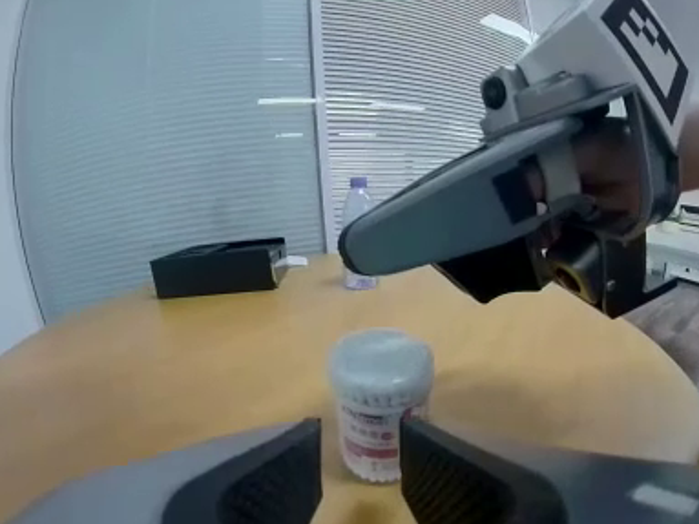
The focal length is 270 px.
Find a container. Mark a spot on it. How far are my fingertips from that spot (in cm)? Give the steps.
Where the fingertips would meet: pixel (377, 410), depth ≈ 11.0 cm
Container: pixel (378, 402), depth ≈ 12.1 cm
Ahead = object depth - fingertip depth = 12.1 - 11.0 = 1.1 cm
Right of the fingertips ≈ 0.1 cm
Down from the fingertips ≈ 0.1 cm
Straight-line distance = sqrt(ahead^2 + right^2 + down^2) = sqrt(1.1^2 + 0.1^2 + 0.1^2) = 1.1 cm
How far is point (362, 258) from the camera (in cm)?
10.4
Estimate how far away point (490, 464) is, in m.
0.061
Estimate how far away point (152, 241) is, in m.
0.749
